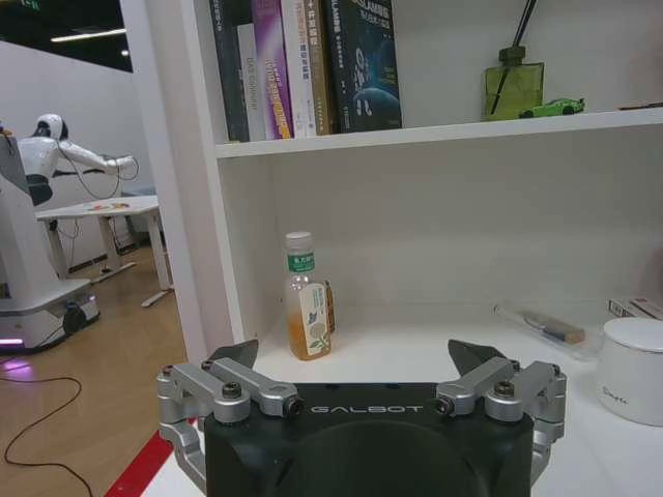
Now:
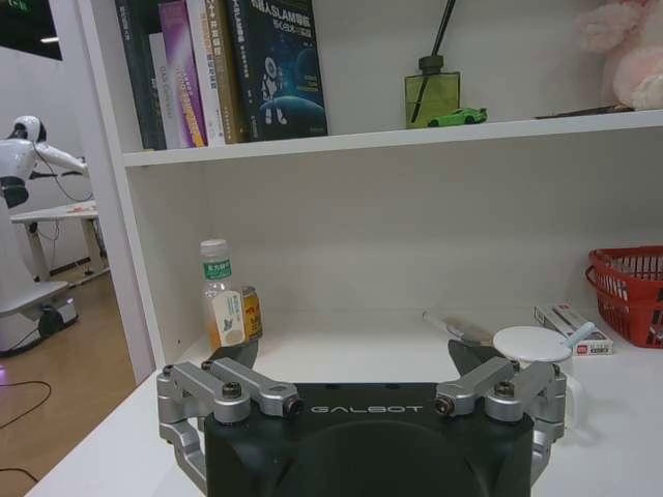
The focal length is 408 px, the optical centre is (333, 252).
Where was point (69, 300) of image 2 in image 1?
[92, 298]
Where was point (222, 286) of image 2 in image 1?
[306, 279]
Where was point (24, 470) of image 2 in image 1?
[63, 465]
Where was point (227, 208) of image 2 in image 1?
[293, 202]
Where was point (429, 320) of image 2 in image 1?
[502, 313]
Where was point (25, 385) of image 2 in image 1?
[54, 382]
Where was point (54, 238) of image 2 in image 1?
[73, 236]
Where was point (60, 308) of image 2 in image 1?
[83, 305]
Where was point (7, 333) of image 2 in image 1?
[34, 331]
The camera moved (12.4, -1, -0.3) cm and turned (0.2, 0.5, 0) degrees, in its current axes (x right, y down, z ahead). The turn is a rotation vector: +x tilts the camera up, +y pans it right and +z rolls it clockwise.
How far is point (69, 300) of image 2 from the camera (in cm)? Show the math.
Match in image 1: (92, 298)
Lens distortion: small
Without the rotation = (92, 298) rotated by (-0.2, -0.5, 0) degrees = (87, 300)
Shift in x = 87 - 69 = 18 px
Pixels from centre = 87 - 333 = -246 px
Depth = (focal length × move right - pixels from centre × move ahead) / shift = (408 × 12.4 - (-246) × (-0.3)) / 18 = (5059.2 - 73.8) / 18 = 4985.4 / 18 = 277.0 cm
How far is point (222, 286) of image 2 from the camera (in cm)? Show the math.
Match in image 1: (306, 279)
Lens distortion: small
Without the rotation = (306, 279) rotated by (-0.2, -0.5, 0) degrees = (302, 280)
Shift in x = 302 - 222 = 80 px
Pixels from centre = 302 - 333 = -31 px
Depth = (focal length × move right - pixels from centre × move ahead) / shift = (408 × 12.4 - (-31) × (-0.3)) / 80 = (5059.2 - 9.3) / 80 = 5049.9 / 80 = 63.1 cm
